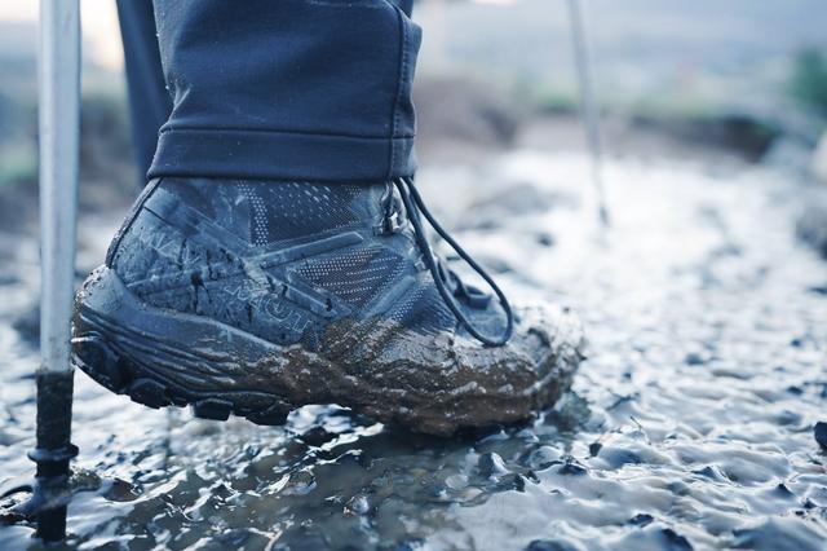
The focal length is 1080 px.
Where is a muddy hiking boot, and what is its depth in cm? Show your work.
Position in the image: (309, 311)
Opposite edges: (88, 280), (580, 353)
Size in pixels = sqrt((580 - 88)^2 + (353 - 280)^2) = 497 px
True size: about 28.7 cm
Depth = focal length * true size / size in pixels = 1080 * 28.7 / 497 = 62.4 cm
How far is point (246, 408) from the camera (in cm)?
61.5
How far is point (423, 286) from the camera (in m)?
0.66
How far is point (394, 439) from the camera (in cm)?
69.0
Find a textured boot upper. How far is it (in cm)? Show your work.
Position in the image: (277, 258)
Opposite edges: (119, 237), (432, 278)
Size in pixels = sqrt((432 - 119)^2 + (278 - 237)^2) = 316 px
True size: about 18.1 cm
Depth = focal length * true size / size in pixels = 1080 * 18.1 / 316 = 61.9 cm
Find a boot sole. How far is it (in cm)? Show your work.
Position in the image: (278, 371)
Opposite edges: (73, 340), (549, 402)
Size in pixels = sqrt((549 - 73)^2 + (402 - 340)^2) = 480 px
True size: about 27.2 cm
Depth = focal length * true size / size in pixels = 1080 * 27.2 / 480 = 61.2 cm
